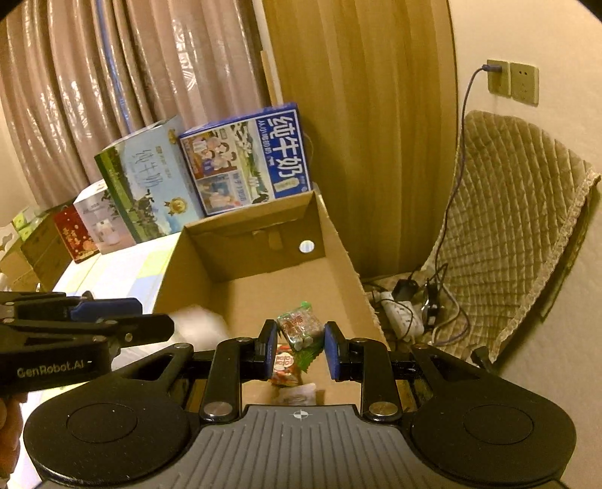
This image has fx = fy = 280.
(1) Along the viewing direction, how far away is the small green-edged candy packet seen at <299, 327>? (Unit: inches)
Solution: 5.2 inches
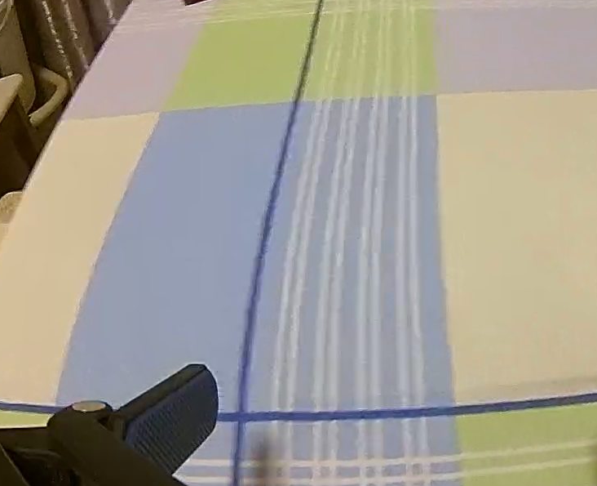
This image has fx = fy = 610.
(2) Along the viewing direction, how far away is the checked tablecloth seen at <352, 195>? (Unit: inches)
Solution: 10.2 inches
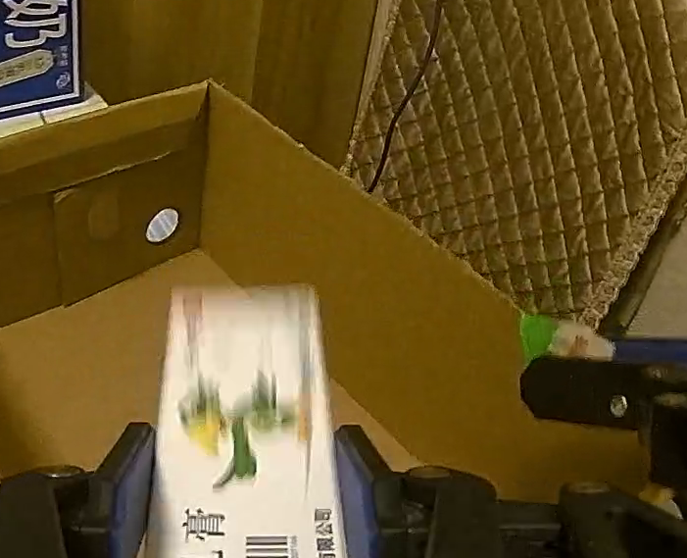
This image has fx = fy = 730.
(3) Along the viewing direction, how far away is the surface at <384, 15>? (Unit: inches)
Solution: 37.2 inches
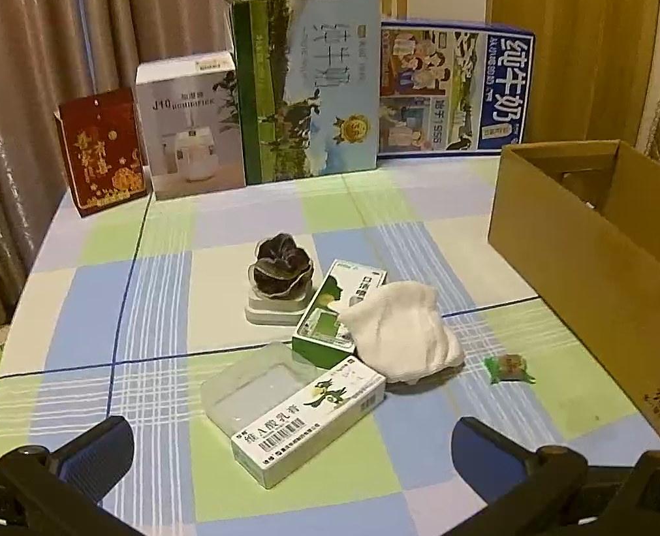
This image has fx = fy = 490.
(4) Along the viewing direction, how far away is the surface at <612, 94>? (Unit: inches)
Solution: 36.2 inches
